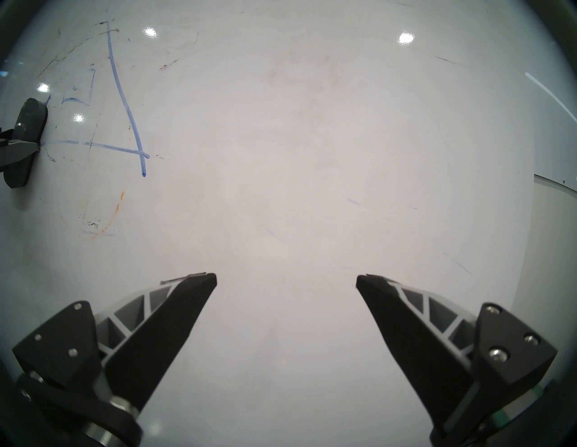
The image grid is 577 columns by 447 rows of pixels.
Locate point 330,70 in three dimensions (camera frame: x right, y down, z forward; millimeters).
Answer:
(43, -141, 195)

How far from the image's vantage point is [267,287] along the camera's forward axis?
0.218 metres

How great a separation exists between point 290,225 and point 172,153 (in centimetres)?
13.6

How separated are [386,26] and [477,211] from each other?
0.697ft

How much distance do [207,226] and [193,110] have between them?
0.379 ft

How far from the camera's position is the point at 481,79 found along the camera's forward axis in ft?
0.613

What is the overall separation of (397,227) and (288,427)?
0.274 metres

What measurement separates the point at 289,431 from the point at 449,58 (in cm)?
47.0

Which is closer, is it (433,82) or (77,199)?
(433,82)

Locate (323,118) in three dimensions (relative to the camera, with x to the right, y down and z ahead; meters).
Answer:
(0.036, -0.094, 0.201)

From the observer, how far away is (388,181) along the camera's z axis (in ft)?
0.670

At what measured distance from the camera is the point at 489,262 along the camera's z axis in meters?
0.208

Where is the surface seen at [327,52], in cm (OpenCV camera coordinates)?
(4.0, -16.0, 19.3)

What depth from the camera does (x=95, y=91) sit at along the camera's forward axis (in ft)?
0.668

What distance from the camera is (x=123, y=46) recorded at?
198 millimetres

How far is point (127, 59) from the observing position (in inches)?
7.85

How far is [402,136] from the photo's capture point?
0.199m

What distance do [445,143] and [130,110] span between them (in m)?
0.324

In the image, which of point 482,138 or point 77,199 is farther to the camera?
point 77,199

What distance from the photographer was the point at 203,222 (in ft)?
0.704
